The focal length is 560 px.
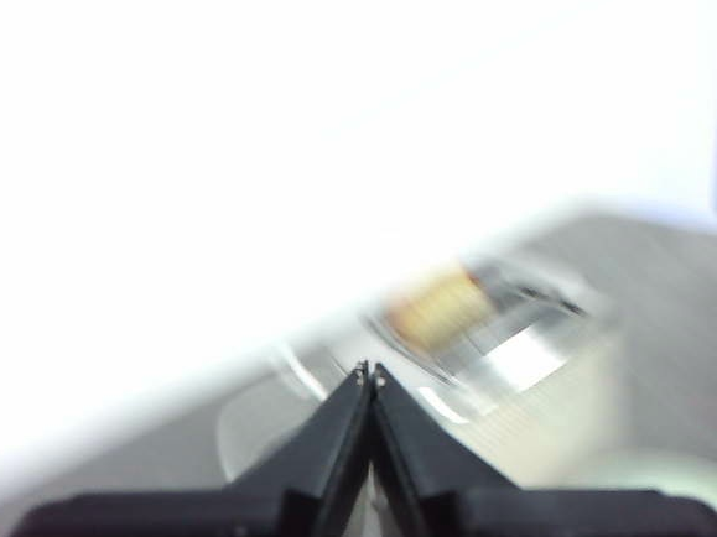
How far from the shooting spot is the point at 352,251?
0.971 m

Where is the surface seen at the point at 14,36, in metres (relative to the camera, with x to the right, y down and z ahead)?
(-0.379, -0.256, 0.627)

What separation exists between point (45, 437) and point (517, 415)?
62.7cm

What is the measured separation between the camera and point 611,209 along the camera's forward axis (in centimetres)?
108.1

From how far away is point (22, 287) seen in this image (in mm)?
703

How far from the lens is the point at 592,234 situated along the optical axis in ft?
3.303

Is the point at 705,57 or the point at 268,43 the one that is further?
the point at 705,57

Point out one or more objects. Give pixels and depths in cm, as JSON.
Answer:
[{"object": "toaster", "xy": [509, 342], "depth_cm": 46.9}]

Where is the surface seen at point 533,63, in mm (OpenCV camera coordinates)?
(334, -392, 1072)

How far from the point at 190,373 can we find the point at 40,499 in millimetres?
246

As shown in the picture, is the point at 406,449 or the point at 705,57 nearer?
the point at 406,449

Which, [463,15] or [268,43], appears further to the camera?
[463,15]

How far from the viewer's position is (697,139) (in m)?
1.474

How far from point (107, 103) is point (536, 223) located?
76.9 cm

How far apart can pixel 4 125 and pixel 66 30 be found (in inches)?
5.11

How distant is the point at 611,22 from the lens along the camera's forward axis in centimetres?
115.6

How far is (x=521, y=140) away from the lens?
1.120 meters

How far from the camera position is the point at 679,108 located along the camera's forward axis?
1.389 m
